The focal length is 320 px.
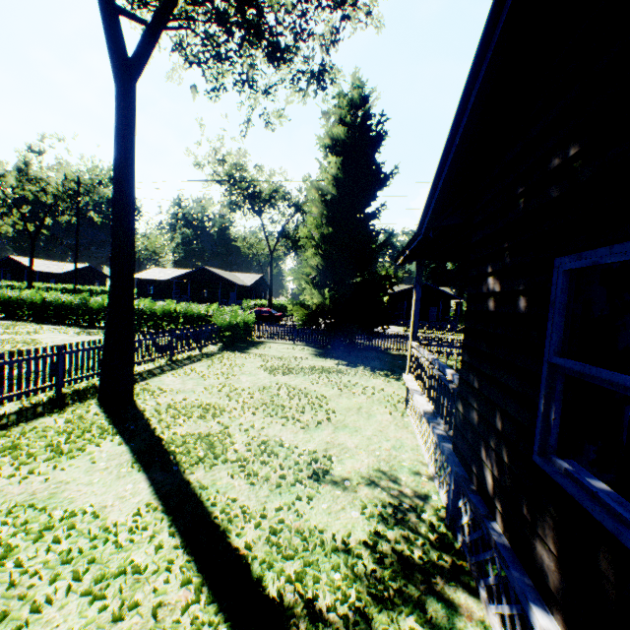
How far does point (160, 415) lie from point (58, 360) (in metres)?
3.47

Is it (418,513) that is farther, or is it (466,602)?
(418,513)

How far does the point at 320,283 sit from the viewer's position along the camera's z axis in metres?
19.8

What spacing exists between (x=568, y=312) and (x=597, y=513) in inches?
52.2

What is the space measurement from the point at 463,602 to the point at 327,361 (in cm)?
1259

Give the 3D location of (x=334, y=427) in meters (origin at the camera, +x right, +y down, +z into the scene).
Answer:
(0.47, 2.76, 7.72)

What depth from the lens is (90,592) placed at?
3.14m

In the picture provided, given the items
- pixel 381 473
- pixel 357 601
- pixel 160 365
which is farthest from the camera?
pixel 160 365

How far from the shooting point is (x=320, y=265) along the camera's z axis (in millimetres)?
18281

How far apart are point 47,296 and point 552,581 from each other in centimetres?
2955

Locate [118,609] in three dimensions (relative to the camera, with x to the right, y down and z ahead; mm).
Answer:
(-1868, 2804, 2996)

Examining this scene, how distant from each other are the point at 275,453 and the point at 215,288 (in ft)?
163

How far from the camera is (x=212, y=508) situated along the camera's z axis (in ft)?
14.9

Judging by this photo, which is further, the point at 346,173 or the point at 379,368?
the point at 346,173

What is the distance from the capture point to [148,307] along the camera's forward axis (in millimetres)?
21281

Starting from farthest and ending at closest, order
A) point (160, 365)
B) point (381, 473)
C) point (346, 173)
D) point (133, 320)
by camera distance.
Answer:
point (346, 173)
point (160, 365)
point (133, 320)
point (381, 473)

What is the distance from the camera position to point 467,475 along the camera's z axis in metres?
3.88

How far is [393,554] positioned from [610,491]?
9.17 ft

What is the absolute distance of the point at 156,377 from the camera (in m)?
10.8

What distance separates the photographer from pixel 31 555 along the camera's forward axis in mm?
3539

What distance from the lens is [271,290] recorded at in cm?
3991

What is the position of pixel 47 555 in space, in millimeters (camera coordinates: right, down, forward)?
(-3016, 2716, 3555)

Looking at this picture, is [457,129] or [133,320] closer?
[457,129]
